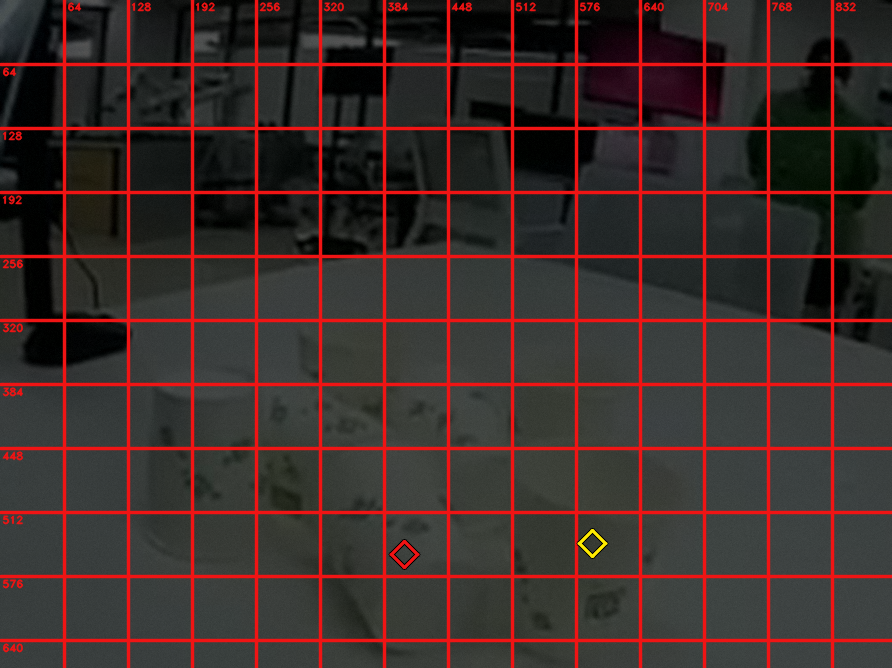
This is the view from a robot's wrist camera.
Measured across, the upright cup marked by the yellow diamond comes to 63 millimeters.
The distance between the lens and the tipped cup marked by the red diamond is 293 millimeters.
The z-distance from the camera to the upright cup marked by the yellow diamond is 277 millimeters.
